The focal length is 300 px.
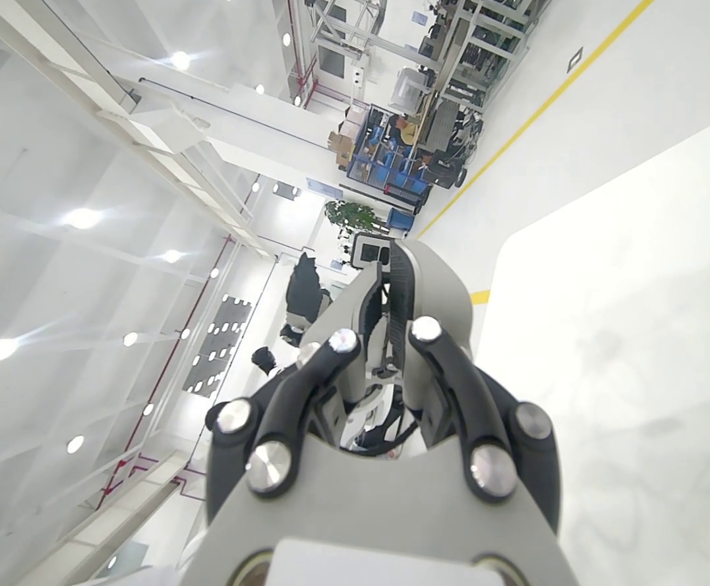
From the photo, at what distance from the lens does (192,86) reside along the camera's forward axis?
197.30 inches

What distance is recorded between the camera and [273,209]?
308.62 inches

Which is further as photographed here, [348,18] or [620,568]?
[348,18]

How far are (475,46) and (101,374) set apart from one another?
7518 mm

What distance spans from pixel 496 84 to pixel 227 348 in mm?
7489

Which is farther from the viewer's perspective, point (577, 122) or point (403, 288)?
point (577, 122)

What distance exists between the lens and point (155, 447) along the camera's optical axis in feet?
24.125

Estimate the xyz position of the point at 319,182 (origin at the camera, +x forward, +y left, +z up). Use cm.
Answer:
(553.5, 66.0, 214.9)

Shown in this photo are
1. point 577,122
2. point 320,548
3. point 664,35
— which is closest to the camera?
point 320,548

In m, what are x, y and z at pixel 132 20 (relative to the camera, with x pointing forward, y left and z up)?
(4.084, 3.145, 3.907)

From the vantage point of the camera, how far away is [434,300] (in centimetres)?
10.0

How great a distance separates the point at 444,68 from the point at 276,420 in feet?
14.233

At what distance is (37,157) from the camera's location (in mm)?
4003

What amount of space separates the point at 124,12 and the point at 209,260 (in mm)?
4684

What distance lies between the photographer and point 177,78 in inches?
192.46

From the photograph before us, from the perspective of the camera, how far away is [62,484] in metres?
5.658

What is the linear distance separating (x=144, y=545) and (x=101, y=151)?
22.426 ft

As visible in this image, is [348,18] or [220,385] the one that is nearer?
[348,18]

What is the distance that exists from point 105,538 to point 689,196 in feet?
27.224

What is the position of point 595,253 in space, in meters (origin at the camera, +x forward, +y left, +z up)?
(0.359, -0.325, 0.054)

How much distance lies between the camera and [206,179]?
5732 millimetres

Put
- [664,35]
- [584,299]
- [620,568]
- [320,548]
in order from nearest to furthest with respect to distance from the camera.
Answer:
[320,548]
[620,568]
[584,299]
[664,35]

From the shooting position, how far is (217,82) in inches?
210.92
